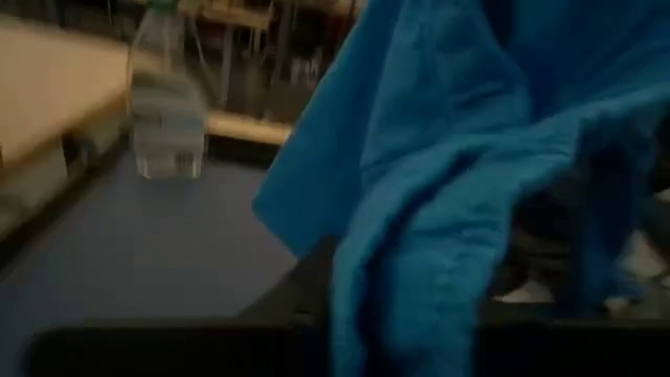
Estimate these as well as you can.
**What is the depth value of the point at (574, 72)?**
Roughly 0.11 m.

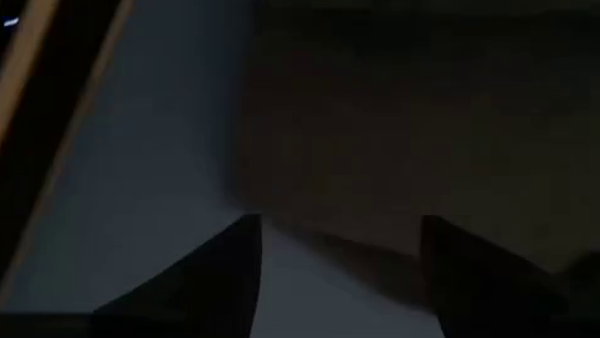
**What is the depth value of the point at (247, 206)?**
Roughly 0.23 m.

